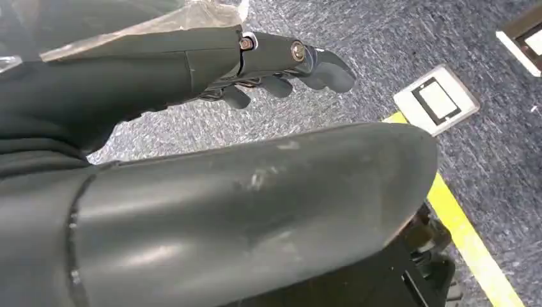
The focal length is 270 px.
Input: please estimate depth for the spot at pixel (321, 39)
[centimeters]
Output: 86.8 cm, roughly.
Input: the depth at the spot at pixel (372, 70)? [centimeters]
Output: Around 77.7 cm.
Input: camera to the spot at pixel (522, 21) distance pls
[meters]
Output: It's about 0.650 m away.
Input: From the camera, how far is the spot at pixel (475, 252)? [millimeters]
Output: The camera is 640 mm from the spot at pixel (475, 252).
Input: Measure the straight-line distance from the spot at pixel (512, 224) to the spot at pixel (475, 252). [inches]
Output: Approximately 4.0 in.
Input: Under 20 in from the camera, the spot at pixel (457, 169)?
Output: No.
